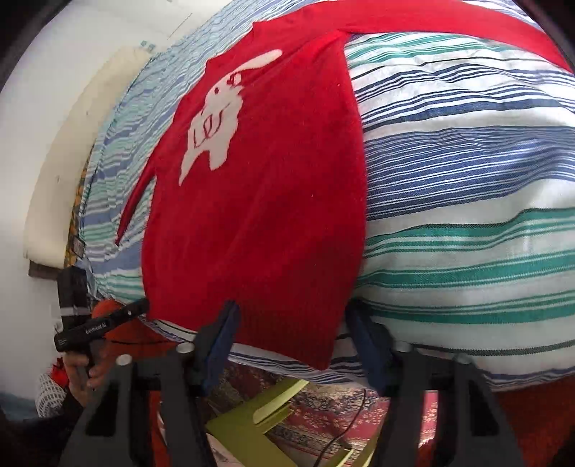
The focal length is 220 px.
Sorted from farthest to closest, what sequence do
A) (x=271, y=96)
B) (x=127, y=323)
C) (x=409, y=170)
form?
(x=127, y=323)
(x=271, y=96)
(x=409, y=170)

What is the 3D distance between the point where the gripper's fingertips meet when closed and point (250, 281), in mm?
33

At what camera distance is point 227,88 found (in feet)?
0.816

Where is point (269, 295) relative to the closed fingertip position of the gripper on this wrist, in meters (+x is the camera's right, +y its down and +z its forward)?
(-0.015, -0.006, 0.001)

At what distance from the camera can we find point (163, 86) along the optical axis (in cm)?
63.6

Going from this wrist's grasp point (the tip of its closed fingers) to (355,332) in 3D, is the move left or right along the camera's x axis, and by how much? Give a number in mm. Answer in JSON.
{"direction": "right", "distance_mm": 27}

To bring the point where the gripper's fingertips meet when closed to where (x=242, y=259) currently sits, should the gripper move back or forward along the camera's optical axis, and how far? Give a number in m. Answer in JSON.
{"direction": "forward", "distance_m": 0.023}

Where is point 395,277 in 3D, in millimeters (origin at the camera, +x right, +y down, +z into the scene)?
(47, 15, 94)

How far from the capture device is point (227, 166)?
0.643ft

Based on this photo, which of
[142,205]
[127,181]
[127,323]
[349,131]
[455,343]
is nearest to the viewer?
[455,343]

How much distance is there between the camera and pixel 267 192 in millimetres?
149

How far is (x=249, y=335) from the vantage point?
142mm

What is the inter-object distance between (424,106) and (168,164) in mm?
357

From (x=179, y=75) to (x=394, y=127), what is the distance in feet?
2.686

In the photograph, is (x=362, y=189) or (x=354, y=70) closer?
(x=362, y=189)

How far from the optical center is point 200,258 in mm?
188

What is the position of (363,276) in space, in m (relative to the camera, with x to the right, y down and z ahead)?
(0.035, 0.016, 0.106)

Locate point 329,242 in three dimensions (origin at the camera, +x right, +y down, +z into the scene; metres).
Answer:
(0.019, -0.001, 0.116)

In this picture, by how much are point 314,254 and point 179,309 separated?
0.156 m

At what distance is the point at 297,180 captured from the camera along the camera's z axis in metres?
0.138

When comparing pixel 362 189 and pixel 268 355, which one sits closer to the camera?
pixel 362 189

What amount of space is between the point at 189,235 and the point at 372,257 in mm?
176

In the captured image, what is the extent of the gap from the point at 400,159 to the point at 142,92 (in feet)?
4.289

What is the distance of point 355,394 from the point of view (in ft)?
1.671

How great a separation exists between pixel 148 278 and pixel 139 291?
0.247ft

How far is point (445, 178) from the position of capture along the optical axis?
8.9 centimetres

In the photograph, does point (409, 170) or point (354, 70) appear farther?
point (354, 70)
